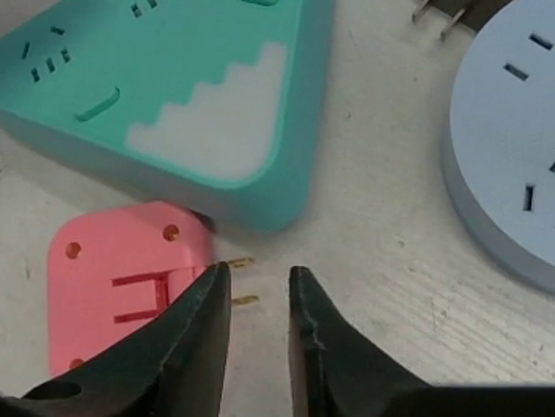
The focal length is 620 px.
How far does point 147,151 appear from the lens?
0.607 ft

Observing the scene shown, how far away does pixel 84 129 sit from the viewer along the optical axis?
197 mm

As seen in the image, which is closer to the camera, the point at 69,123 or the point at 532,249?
the point at 532,249

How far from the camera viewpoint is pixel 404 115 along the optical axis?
220mm

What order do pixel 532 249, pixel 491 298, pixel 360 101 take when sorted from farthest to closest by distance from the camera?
pixel 360 101, pixel 491 298, pixel 532 249

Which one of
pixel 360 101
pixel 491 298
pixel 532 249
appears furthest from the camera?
pixel 360 101

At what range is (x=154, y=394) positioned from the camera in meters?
0.084

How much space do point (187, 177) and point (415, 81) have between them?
0.096 metres

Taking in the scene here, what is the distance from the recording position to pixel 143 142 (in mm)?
186

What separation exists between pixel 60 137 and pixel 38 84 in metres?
0.021

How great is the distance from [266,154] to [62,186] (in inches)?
4.17

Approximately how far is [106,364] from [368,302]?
0.128 metres

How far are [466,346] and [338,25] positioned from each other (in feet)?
0.413

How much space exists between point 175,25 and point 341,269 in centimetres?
9.8

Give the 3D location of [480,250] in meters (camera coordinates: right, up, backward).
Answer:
(0.067, -0.014, -0.201)

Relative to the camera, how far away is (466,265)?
0.201 metres

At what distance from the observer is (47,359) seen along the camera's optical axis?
8.71 inches

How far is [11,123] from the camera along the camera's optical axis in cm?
22.3

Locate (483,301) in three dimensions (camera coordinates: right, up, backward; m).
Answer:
(0.066, -0.030, -0.197)

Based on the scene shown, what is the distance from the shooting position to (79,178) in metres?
0.239

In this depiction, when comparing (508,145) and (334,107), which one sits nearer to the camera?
(508,145)

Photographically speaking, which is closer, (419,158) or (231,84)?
(231,84)

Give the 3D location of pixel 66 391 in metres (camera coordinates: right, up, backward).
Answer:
(-0.026, -0.023, -0.077)
